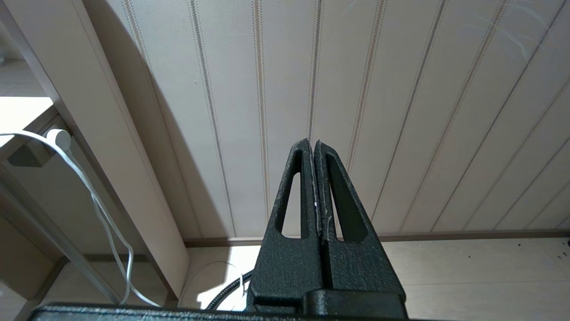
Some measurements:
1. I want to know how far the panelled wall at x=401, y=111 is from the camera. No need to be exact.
0.72 m
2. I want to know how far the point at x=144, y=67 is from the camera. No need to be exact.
0.64 m
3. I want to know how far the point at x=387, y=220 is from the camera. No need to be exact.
1.03 m
